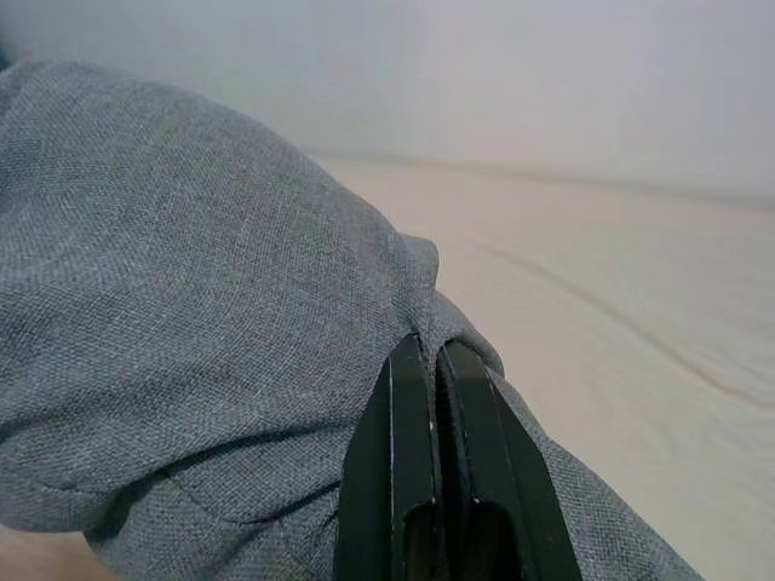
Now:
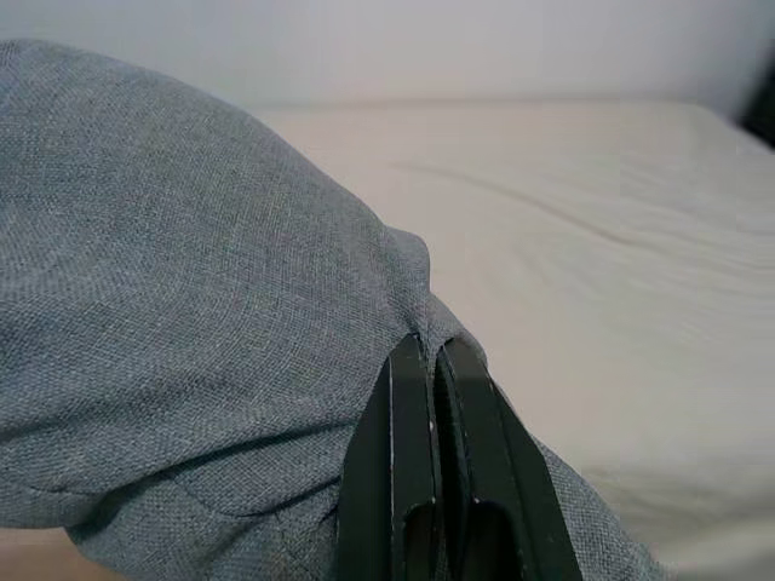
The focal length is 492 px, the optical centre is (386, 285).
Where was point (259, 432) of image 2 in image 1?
moved
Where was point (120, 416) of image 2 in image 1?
moved
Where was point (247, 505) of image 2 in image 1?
moved
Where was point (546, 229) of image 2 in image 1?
[638, 347]
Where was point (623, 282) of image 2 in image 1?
[720, 441]
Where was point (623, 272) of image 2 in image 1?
[724, 427]
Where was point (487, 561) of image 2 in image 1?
on the gripper
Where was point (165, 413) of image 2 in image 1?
moved
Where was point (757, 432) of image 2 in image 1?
out of view
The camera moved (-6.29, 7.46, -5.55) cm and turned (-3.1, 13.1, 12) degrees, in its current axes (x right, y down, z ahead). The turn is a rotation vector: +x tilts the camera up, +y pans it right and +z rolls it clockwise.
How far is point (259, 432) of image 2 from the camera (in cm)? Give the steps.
In image 1: it moved, so can't triangulate
Estimated depth ≈ 9.2 cm
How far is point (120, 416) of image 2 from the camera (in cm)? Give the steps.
In image 1: it moved, so can't triangulate
Estimated depth ≈ 8.8 cm
